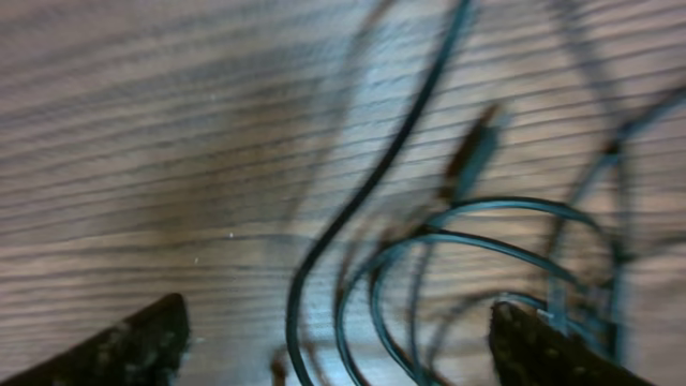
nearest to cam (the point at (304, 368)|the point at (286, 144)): The point at (286, 144).
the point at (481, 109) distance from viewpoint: 15 cm.
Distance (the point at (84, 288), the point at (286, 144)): 11 cm.
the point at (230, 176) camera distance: 15 cm.
